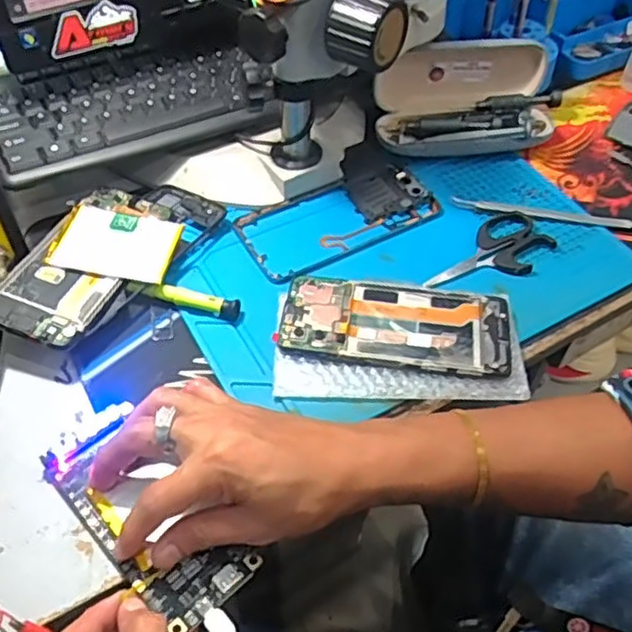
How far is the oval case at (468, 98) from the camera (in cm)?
59.6
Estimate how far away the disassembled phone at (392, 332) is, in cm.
47.5
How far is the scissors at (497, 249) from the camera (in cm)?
52.2
